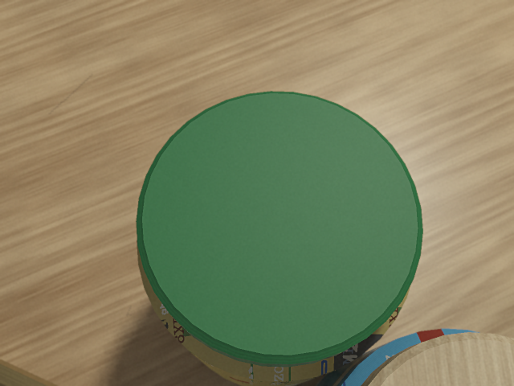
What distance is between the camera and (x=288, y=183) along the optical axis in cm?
14.5

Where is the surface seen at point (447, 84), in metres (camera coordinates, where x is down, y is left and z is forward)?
(-0.059, -0.104, 0.293)

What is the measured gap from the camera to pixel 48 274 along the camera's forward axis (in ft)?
0.830

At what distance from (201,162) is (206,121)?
1.3 cm

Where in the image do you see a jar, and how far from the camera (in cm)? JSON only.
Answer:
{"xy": [278, 236], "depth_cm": 14.0}

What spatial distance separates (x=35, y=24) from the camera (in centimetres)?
30.5

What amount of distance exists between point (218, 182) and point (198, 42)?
0.178 metres

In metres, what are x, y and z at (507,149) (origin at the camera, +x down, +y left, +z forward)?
(-0.022, -0.130, 0.279)

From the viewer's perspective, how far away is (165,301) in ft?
0.441

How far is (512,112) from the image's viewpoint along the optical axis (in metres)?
0.288

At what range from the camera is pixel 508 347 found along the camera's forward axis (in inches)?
5.37

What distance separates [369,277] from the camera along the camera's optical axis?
13.6cm

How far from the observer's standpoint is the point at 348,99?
11.39 inches

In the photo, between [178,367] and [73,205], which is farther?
[73,205]

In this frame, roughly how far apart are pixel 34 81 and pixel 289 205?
20.6cm

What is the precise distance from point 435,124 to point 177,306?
0.200 m

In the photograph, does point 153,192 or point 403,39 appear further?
point 403,39

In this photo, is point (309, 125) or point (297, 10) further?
point (297, 10)
